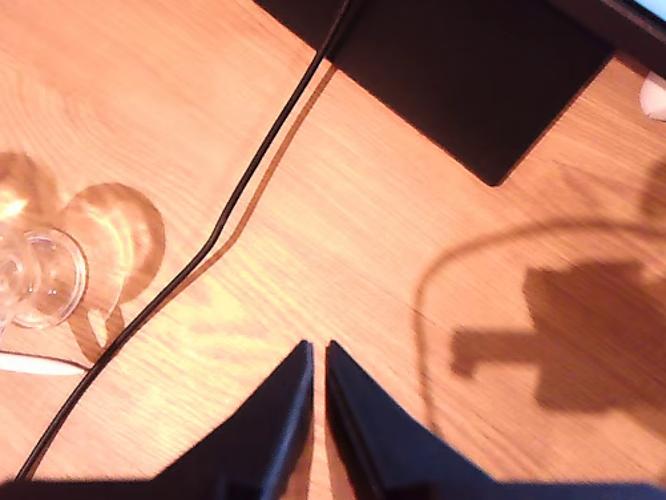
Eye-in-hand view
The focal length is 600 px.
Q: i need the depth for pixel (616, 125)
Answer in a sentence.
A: Pixel (616, 125) sits 290 mm from the camera.
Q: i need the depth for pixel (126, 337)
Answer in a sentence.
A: Pixel (126, 337) sits 313 mm from the camera.
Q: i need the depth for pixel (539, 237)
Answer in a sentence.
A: Pixel (539, 237) sits 290 mm from the camera.
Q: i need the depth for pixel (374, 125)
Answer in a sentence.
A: Pixel (374, 125) sits 307 mm from the camera.
